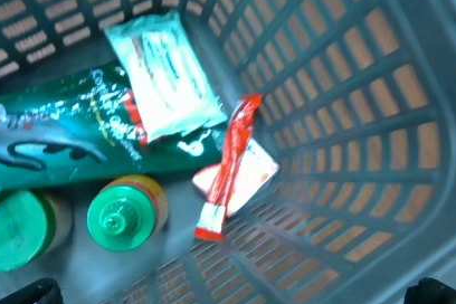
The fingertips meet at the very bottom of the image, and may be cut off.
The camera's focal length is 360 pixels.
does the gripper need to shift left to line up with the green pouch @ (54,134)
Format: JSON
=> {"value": true}
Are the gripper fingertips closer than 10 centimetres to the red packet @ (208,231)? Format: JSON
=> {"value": false}
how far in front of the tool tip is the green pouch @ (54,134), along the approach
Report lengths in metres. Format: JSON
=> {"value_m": 0.229}
